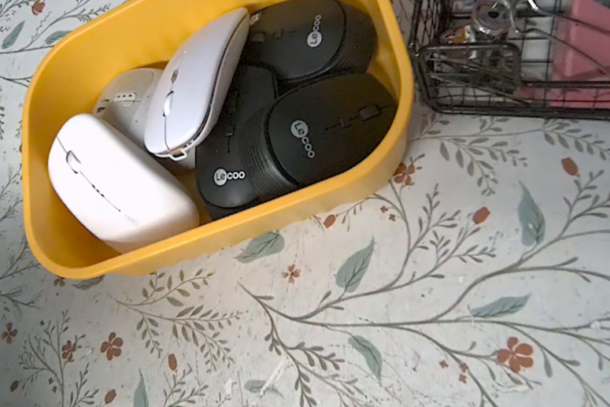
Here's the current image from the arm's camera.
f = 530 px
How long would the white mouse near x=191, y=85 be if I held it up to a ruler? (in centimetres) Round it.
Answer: 9 cm.
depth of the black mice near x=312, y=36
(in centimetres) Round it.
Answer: 33 cm.
